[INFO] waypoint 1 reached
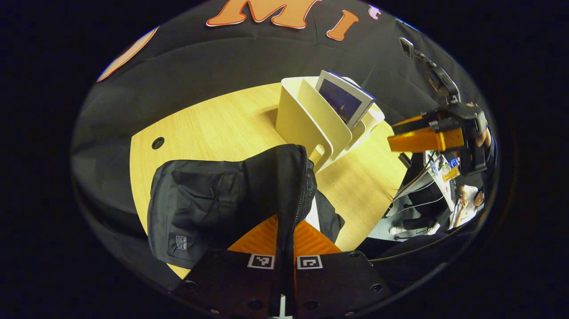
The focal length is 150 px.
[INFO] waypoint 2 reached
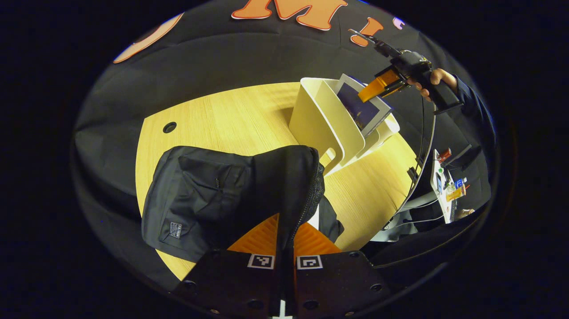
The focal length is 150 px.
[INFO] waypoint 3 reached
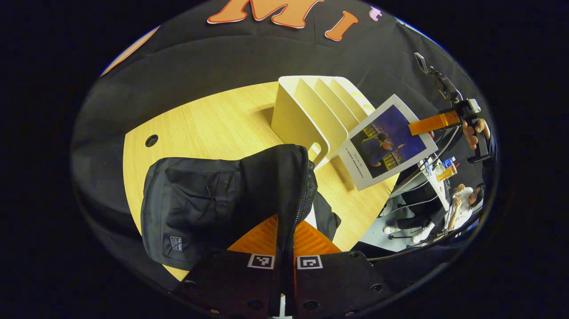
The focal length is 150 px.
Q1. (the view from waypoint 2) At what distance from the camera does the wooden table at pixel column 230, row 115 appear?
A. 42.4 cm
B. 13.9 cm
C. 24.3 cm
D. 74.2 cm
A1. A

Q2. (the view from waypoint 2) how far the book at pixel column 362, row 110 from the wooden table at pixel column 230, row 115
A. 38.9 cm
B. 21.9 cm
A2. A

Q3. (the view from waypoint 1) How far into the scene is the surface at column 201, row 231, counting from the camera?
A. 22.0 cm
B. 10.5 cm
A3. A

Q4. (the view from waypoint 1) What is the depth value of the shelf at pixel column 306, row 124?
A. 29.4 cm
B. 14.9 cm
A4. A

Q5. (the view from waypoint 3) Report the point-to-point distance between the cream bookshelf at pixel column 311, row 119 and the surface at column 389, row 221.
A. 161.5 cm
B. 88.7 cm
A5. A

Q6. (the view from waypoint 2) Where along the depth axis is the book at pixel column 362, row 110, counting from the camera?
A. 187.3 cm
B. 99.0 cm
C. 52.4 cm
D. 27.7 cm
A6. D

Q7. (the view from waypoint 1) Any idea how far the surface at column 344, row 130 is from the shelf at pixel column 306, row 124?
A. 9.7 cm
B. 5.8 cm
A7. A

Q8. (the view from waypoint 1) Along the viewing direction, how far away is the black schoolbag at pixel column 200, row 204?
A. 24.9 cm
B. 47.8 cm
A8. A

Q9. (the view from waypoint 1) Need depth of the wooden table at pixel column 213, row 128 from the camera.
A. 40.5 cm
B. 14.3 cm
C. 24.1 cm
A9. A

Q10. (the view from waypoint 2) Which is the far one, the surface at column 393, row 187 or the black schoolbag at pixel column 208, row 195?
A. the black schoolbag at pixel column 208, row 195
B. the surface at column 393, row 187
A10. B

